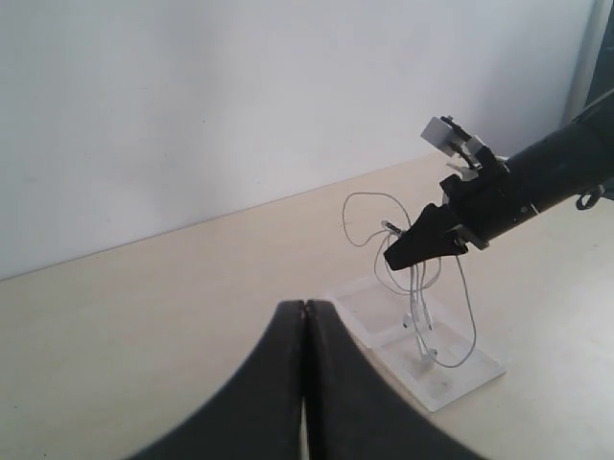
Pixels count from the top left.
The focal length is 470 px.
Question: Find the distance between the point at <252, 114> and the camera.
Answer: The depth is 738 mm.

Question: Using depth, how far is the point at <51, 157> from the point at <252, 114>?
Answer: approx 288 mm

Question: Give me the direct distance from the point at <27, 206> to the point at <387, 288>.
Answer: About 466 mm, straight-line.

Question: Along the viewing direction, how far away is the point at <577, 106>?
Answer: Around 1315 mm.

